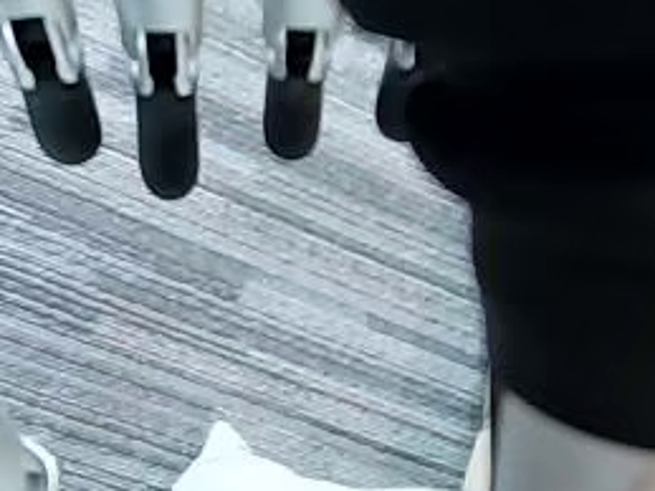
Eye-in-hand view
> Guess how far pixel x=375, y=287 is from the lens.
approximately 63.3 centimetres
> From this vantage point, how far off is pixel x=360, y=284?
approximately 62.7 centimetres
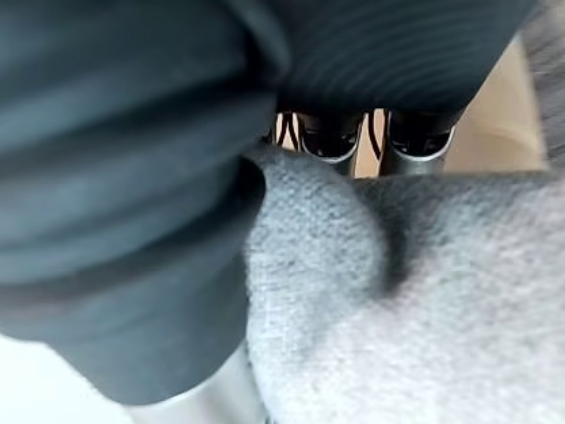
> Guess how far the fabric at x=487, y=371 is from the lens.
approximately 6.5 centimetres
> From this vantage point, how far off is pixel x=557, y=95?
approximately 51.5 centimetres
